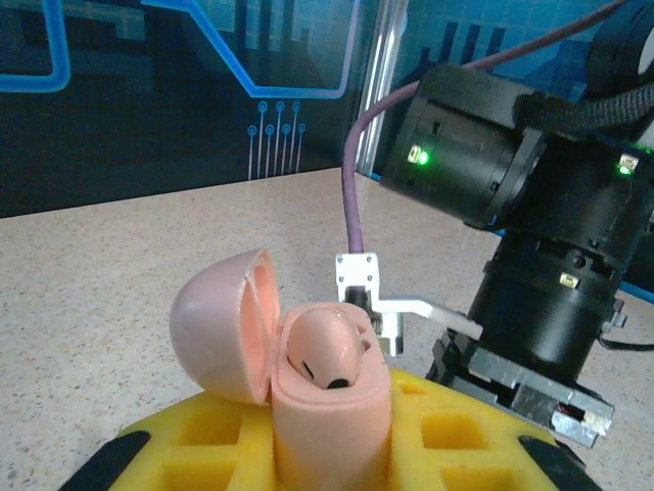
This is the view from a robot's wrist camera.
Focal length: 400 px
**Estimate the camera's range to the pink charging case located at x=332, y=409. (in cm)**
5.7 cm

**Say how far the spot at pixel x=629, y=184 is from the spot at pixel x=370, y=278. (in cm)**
12.1 cm

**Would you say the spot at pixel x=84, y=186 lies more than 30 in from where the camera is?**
no

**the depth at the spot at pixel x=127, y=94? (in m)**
0.507 m

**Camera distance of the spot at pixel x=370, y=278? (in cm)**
19.2 cm

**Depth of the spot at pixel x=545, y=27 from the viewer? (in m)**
0.588 m

